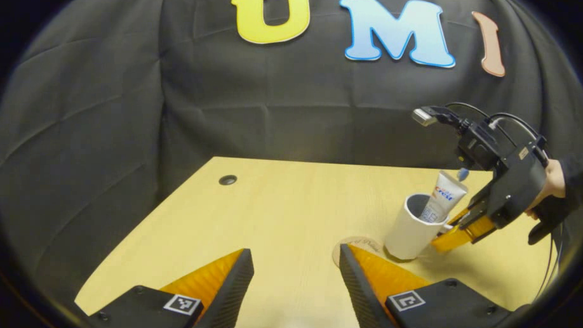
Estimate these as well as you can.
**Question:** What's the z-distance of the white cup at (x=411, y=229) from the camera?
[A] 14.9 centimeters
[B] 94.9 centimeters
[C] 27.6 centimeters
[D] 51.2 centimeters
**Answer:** [C]

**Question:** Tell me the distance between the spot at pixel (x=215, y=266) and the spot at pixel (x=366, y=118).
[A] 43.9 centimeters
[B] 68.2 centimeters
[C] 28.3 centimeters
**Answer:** [B]

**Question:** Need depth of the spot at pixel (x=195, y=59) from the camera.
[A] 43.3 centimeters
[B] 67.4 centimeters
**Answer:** [B]

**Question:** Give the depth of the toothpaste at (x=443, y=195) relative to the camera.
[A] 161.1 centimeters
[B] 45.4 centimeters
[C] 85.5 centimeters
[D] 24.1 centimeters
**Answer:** [D]

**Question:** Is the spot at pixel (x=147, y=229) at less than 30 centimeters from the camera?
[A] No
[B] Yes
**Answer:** [A]

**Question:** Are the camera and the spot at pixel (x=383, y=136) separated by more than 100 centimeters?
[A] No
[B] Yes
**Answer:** [A]

